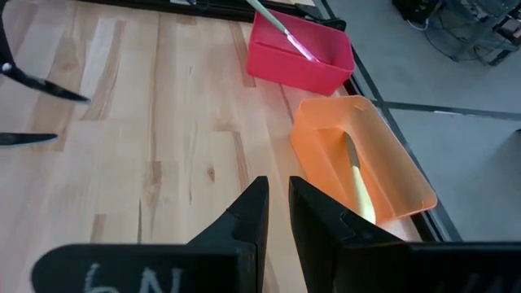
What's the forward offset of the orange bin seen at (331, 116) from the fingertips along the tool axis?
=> 31.6 centimetres
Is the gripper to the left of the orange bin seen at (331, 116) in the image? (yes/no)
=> yes
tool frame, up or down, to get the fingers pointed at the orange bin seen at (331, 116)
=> down
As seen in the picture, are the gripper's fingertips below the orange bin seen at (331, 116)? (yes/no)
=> yes
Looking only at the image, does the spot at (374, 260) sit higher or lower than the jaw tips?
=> lower
